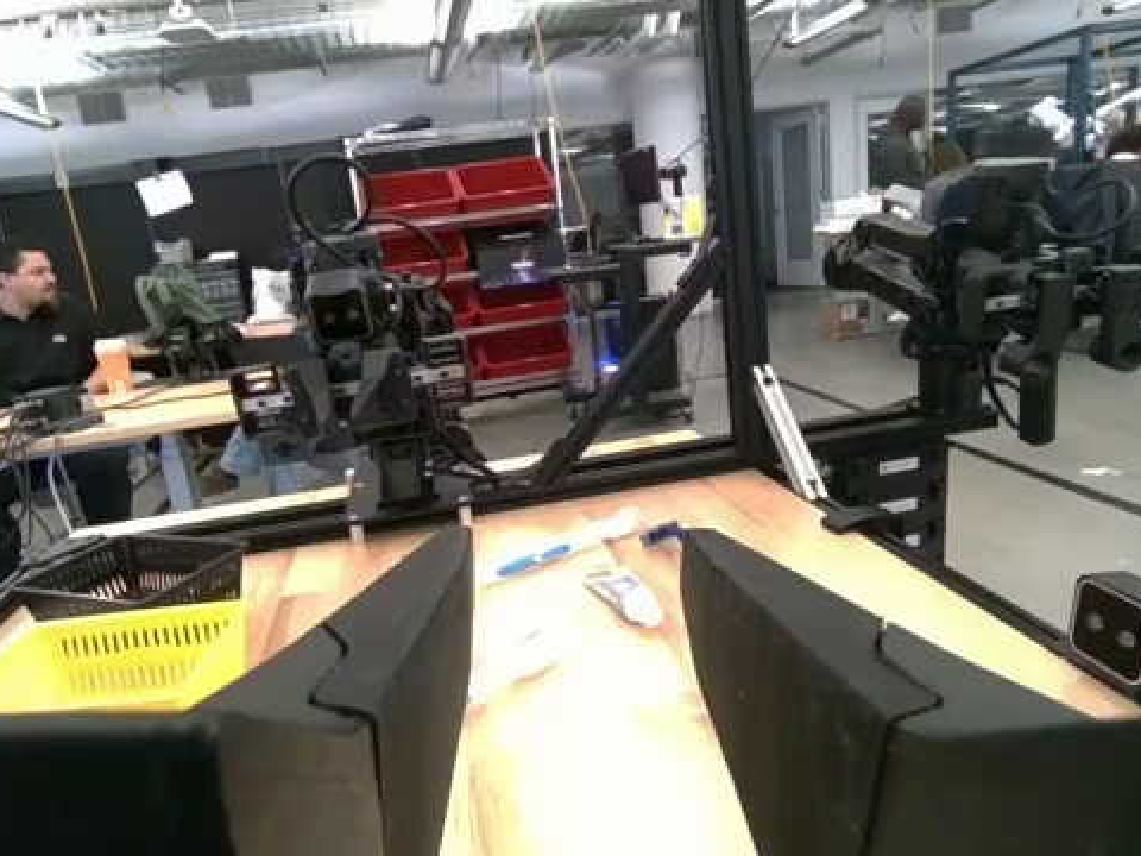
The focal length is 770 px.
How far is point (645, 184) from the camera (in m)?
4.12
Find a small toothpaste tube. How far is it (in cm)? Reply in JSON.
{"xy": [614, 583], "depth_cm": 56.7}
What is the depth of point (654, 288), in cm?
369.0
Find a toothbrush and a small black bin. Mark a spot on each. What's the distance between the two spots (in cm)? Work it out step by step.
Toothbrush: pixel (604, 531), depth: about 67.9 cm
Small black bin: pixel (134, 571), depth: about 68.4 cm
Gap in the image plane: about 42.0 cm
Depth gap = 68.4 - 67.9 = 0.5 cm
Distance = sqrt(gap in the image plane^2 + depth gap^2) = sqrt(42.0^2 + 0.5^2) = 42.0 cm
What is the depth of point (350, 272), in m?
0.59
